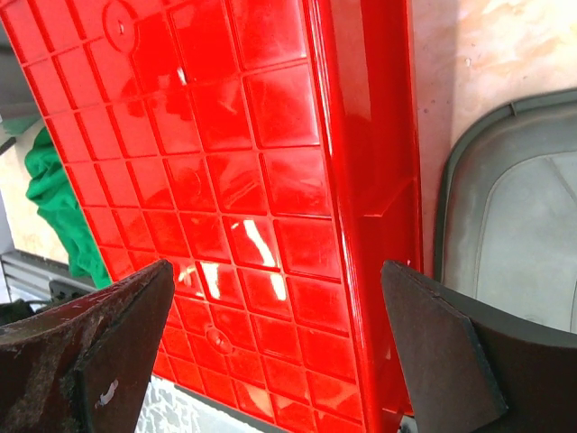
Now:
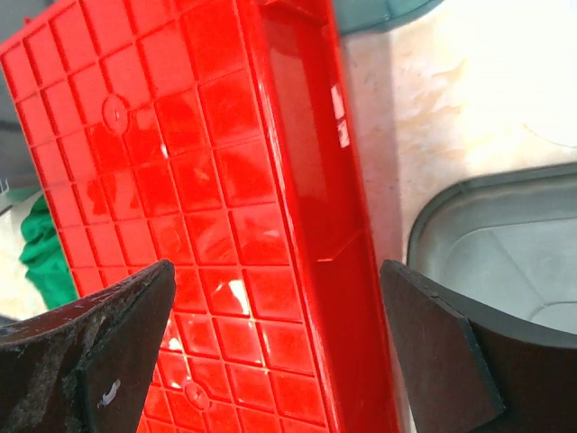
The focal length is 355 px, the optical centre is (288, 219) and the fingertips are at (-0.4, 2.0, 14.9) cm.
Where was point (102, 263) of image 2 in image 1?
[115, 203]
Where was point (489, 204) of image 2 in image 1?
[552, 126]
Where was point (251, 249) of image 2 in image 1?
[285, 198]
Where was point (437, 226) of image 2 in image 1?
[482, 153]
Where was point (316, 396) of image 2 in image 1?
[349, 354]
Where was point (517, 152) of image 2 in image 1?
out of view
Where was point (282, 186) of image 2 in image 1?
[328, 129]
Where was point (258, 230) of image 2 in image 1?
[294, 177]
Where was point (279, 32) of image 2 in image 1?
out of view
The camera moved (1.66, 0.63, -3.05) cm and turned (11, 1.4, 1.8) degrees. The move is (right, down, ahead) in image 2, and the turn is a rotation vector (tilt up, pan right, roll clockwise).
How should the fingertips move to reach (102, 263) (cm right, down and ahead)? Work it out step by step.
In image 1: (115, 203)
Lens distortion: small, but the shift is too small to rely on once the turn is undone
Depth by eye ≈ 30.2 cm
Right of the camera ≈ -16.0 cm
Down from the camera ≈ 3.8 cm
Offset = (right, down, depth) − fingertips = (-16.0, 3.8, 30.2) − (-0.4, 2.0, 14.9) = (-15.6, 1.8, 15.3) cm
If I closed now, would that point be between the fingertips? no
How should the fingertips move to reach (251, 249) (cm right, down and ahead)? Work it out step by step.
In image 1: (285, 198)
Lens distortion: small
Without the rotation = (285, 198) rotated by (-11, -1.4, -1.8) degrees = (277, 267)
Parallax in x = 277 − 251 = 26 px
Pixels from centre = 277 − 288 = -11 px
Depth = (focal length × move right − pixels from centre × move ahead) ÷ parallax = (355 × 1.66 − (-11) × (-3.05)) ÷ 26 = (589.3 − 33.55) ÷ 26 = 555.75 ÷ 26 = 21.4 cm
Right of the camera = (x − centre x) × depth ÷ focal length = (251 − 288) × 21.4 ÷ 355 = -2.2 cm
Down from the camera = (y − centre y) × depth ÷ focal length = (249 − 219) × 21.4 ÷ 355 = 1.8 cm
Offset = (right, down, depth) − fingertips = (-2.2, 1.8, 21.4) − (-0.4, 2.0, 14.9) = (-1.8, -0.2, 6.5) cm
If I closed now, would that point be between the fingertips? no
